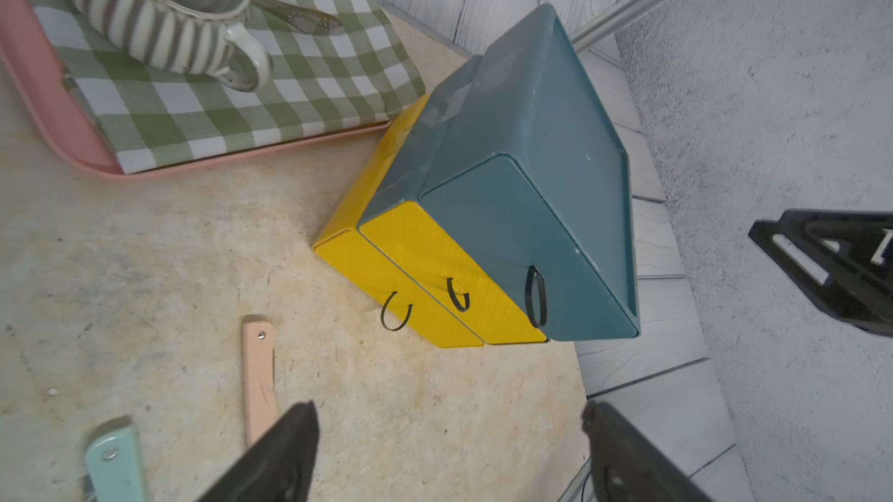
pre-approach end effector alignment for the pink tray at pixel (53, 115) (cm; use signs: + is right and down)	-23.7, -4.7
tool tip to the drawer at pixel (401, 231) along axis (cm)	15.9
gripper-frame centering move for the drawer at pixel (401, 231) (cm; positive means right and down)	-2.9, 3.4
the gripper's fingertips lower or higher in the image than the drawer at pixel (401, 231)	lower
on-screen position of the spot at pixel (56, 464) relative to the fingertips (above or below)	below
